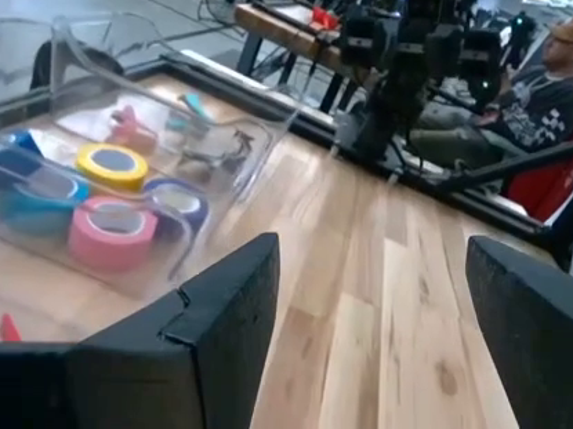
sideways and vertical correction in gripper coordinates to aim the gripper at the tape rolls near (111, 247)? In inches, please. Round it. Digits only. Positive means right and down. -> [-7, 4]
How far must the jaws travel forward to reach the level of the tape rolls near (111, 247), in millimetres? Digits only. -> 197
